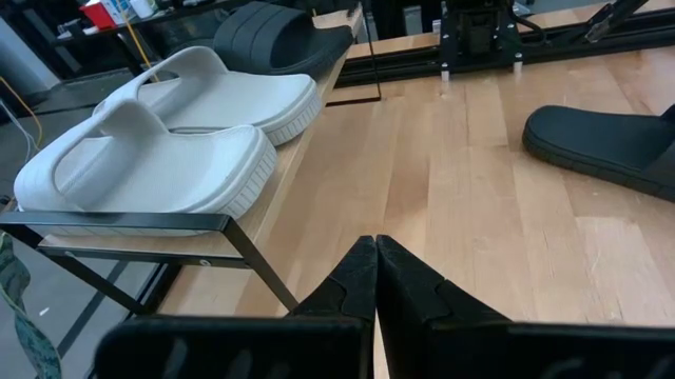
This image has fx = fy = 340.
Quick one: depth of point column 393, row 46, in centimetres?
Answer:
66.6 cm.
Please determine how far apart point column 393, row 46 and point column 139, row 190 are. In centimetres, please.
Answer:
57.2 cm.
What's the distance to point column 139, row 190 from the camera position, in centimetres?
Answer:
23.3 cm.
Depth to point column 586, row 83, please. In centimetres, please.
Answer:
46.0 cm.
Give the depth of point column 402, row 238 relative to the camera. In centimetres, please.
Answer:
36.3 cm.
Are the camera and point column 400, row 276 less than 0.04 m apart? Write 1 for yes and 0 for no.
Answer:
0
